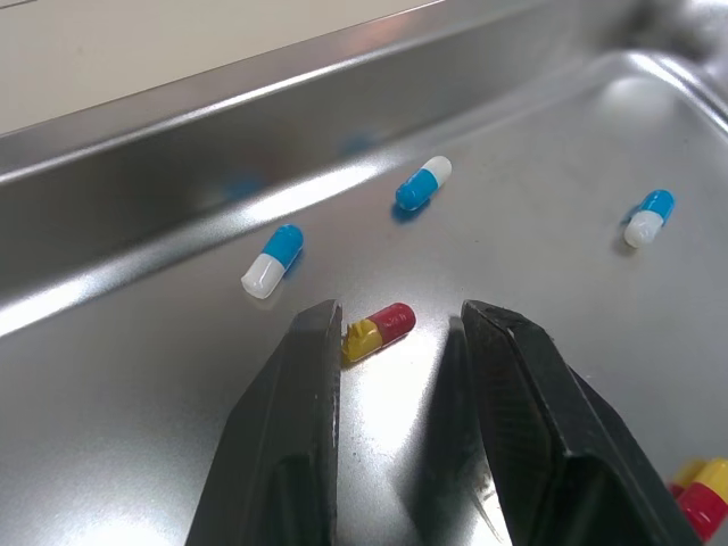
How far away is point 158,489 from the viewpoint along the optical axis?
0.09 m

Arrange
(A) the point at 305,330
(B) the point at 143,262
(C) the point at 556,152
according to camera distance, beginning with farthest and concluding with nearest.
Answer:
(C) the point at 556,152 → (B) the point at 143,262 → (A) the point at 305,330

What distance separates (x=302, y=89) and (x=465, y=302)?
63 millimetres

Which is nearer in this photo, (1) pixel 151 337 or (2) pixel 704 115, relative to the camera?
(1) pixel 151 337

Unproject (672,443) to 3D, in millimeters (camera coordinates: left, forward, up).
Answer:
(-71, 105, -40)

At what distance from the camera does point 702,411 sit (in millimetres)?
109

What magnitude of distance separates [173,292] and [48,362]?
0.097ft

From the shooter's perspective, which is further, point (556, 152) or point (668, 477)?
point (556, 152)

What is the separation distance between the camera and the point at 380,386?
10.3 cm

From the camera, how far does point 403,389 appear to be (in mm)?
103

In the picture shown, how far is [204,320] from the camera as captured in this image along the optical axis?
105 millimetres

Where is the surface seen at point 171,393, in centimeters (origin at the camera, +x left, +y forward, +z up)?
(4.4, 9.7, -2.6)

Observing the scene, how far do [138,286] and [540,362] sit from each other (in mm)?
90

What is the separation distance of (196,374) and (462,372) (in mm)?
61

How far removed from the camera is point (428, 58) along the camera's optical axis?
0.12 metres

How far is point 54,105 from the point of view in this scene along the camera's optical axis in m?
0.13

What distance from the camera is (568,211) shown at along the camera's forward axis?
0.429 feet
